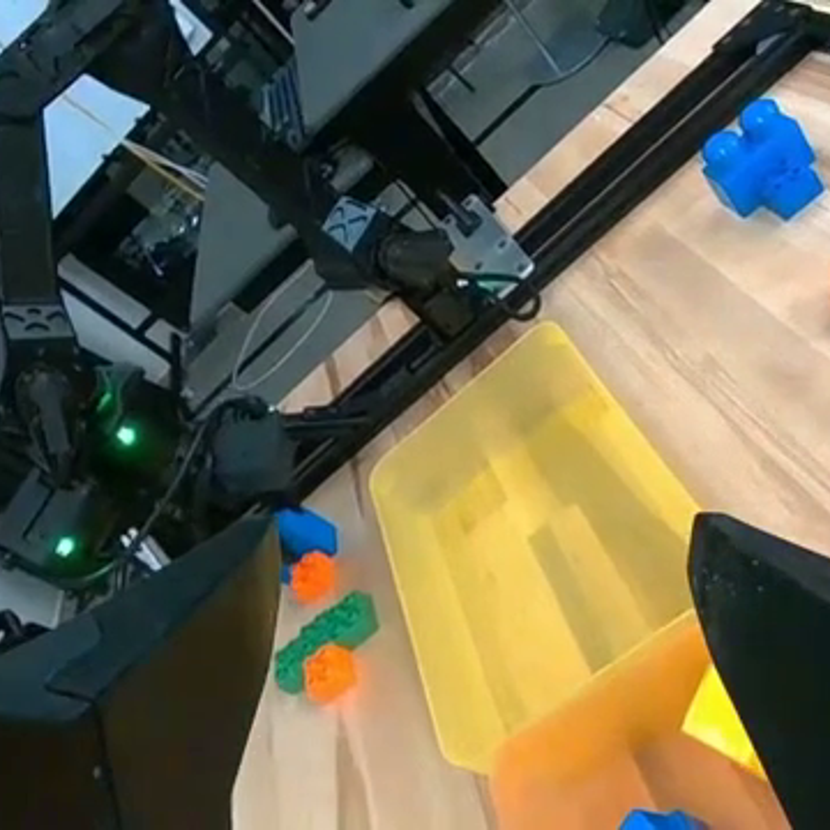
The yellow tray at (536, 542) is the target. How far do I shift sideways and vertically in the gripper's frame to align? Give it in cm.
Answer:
right: 6.7 cm; down: 21.0 cm
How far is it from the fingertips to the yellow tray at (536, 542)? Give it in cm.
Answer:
42.5 cm
